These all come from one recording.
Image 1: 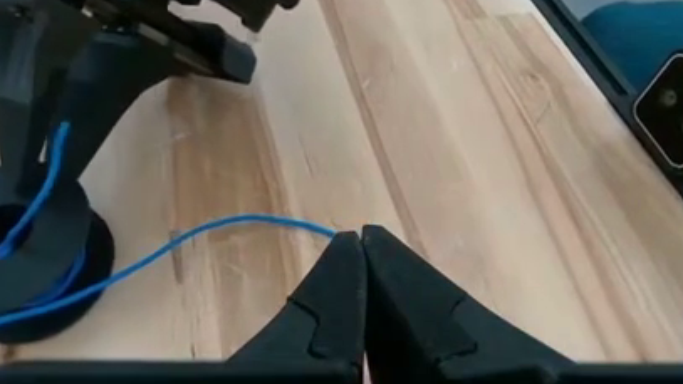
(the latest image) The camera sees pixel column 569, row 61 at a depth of 35.0 centimeters.
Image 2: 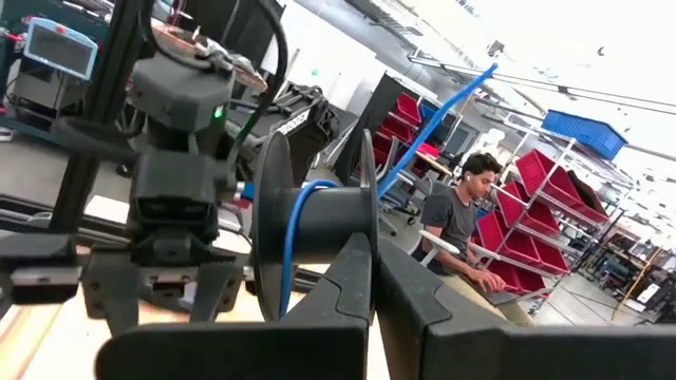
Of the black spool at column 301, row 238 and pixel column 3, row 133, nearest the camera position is the black spool at column 301, row 238.
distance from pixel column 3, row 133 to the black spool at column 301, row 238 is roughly 278.6 centimeters
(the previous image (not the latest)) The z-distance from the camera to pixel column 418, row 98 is 32.6 centimeters.
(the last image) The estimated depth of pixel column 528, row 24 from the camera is 427.5 centimeters.
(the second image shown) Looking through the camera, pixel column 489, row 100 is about 527.6 centimeters away.
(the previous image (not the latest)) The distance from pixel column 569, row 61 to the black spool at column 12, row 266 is 32.9 centimeters.
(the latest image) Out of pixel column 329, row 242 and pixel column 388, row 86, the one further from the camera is pixel column 388, row 86.
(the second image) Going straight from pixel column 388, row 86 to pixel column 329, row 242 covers 499.8 centimeters.
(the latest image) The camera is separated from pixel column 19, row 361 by 40.3 centimeters.
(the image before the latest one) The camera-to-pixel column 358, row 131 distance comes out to 31.1 centimeters.
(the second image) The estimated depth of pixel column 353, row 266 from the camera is 8.0 centimeters.
